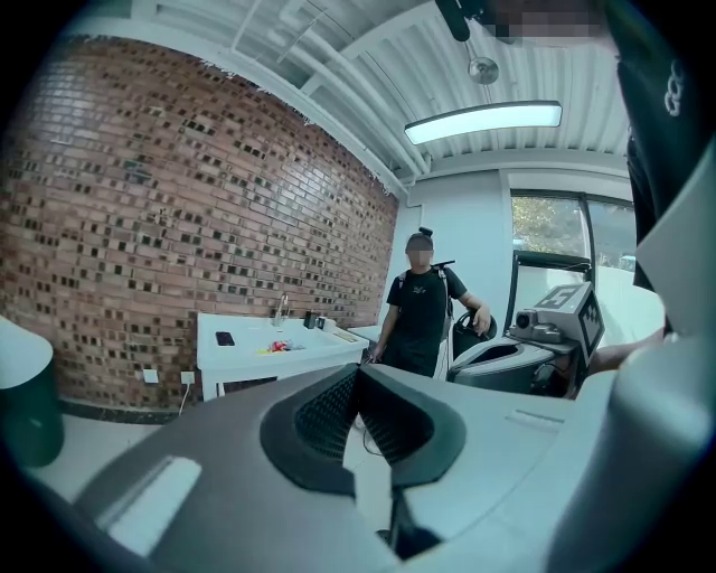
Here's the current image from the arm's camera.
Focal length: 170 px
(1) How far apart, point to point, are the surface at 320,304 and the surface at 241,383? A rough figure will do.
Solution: ~3 ft
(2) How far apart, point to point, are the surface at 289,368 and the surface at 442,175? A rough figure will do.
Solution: ~8 ft
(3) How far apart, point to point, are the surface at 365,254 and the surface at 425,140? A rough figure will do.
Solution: ~4 ft
